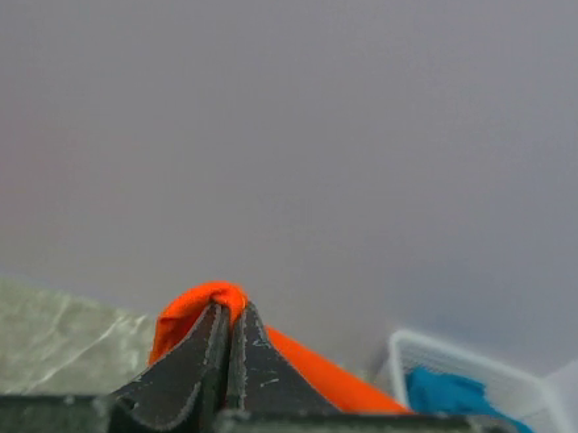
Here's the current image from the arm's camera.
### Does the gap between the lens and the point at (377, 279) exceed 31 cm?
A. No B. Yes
B

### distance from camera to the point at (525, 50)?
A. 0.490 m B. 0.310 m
A

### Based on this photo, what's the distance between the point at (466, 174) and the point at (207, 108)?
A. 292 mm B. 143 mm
A

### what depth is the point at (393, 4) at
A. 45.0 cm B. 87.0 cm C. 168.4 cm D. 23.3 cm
A

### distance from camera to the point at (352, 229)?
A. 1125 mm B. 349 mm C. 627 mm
C

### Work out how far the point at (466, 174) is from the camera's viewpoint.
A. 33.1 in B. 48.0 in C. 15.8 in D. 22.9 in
D

